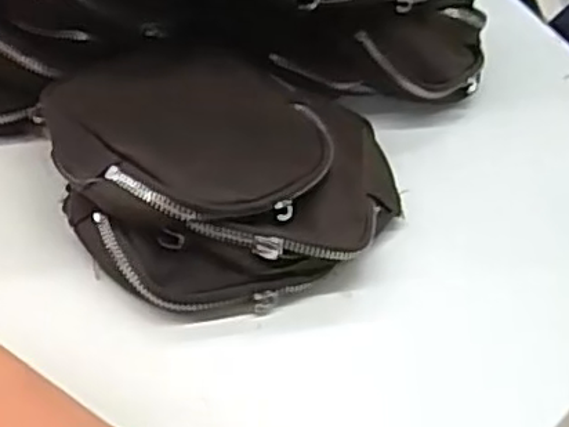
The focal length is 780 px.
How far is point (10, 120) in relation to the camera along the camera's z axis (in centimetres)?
41.3

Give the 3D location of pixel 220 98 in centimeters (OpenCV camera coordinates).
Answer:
(-3.4, -6.0, 40.9)

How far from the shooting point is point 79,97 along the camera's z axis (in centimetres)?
39.0

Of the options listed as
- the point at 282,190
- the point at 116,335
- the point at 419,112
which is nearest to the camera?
the point at 116,335

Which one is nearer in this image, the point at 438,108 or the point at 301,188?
the point at 301,188

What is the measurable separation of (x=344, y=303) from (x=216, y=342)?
2.57 inches

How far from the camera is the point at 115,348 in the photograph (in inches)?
13.15

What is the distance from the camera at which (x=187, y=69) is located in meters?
0.42

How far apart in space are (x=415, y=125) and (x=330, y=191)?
0.413ft

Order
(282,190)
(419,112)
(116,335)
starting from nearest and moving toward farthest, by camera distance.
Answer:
(116,335)
(282,190)
(419,112)

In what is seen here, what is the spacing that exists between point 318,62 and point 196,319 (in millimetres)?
206

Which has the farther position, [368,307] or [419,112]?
[419,112]

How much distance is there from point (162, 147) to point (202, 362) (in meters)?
0.10

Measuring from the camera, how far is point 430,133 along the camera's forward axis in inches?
19.09

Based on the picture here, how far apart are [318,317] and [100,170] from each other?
12.0 centimetres

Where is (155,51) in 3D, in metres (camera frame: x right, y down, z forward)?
(-0.072, -0.090, 0.432)

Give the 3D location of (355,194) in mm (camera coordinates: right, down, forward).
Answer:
(36, -10, 399)

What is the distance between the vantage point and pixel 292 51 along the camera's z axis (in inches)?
18.76

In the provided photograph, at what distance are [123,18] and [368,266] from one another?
0.19 metres

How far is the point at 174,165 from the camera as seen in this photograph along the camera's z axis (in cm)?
36.3

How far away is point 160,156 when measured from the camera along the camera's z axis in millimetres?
364

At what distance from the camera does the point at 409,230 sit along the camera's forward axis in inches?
16.37

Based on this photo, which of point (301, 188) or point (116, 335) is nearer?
point (116, 335)
